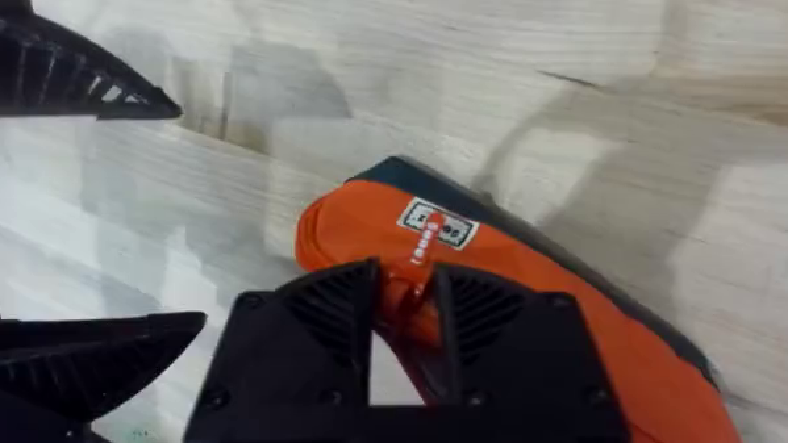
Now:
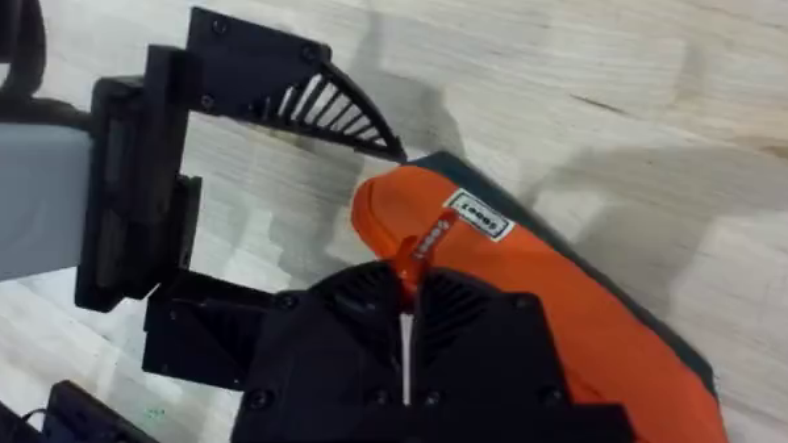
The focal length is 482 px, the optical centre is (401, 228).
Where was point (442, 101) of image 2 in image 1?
[397, 88]
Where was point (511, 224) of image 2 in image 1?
[475, 225]
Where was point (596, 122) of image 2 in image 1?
[568, 100]
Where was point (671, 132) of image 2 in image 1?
[652, 104]
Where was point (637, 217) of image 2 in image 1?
[619, 203]
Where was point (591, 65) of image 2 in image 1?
[558, 34]
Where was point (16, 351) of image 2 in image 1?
out of view
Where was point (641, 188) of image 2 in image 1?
[622, 170]
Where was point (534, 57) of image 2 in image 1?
[494, 29]
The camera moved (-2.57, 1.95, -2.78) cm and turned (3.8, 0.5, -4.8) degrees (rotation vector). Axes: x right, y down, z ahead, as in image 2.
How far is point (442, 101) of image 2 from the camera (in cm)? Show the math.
Same point in image 1: (397, 88)
Lens distortion: small
Without the rotation = (397, 88) rotated by (-3.8, -0.5, 4.8) degrees = (403, 122)
Disparity in x = 403 - 442 = -39 px
Pixels from centre = 403 - 401 = 2 px
Depth = (focal length × move right - pixels from centre × move ahead) / disparity = (482 × (-2.57) - 2 × (-2.78)) / (-39) = (-1238.74 - (-5.56)) / (-39) = -1233.18 / (-39) = 31.6 cm
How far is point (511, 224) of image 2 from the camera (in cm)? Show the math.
Same point in image 1: (475, 225)
Lens distortion: small
Without the rotation = (475, 225) rotated by (-3.8, -0.5, 4.8) degrees = (470, 263)
Disparity in x = 470 - 511 = -41 px
Pixels from centre = 470 - 401 = 69 px
Depth = (focal length × move right - pixels from centre × move ahead) / disparity = (482 × (-2.57) - 69 × (-2.78)) / (-41) = (-1238.74 - (-191.82)) / (-41) = -1046.92 / (-41) = 25.5 cm
